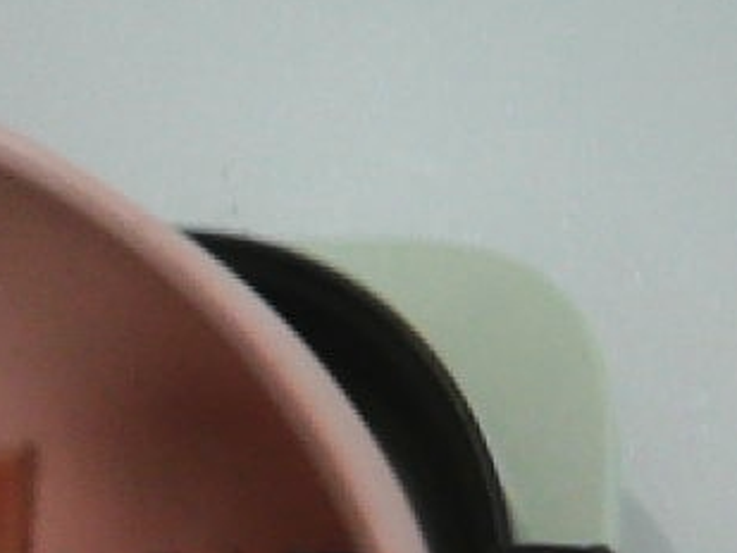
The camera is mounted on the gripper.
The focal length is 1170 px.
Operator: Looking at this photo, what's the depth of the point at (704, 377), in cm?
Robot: The camera is 29.2cm from the point at (704, 377).
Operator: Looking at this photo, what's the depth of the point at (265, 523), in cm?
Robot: The camera is 14.4cm from the point at (265, 523).
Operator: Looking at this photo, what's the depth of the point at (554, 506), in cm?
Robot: The camera is 22.2cm from the point at (554, 506).
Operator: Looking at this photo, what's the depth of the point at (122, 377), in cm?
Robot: The camera is 14.4cm from the point at (122, 377).
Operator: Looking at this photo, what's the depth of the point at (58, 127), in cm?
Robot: The camera is 39.3cm from the point at (58, 127).
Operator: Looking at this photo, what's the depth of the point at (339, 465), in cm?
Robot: The camera is 13.6cm from the point at (339, 465).
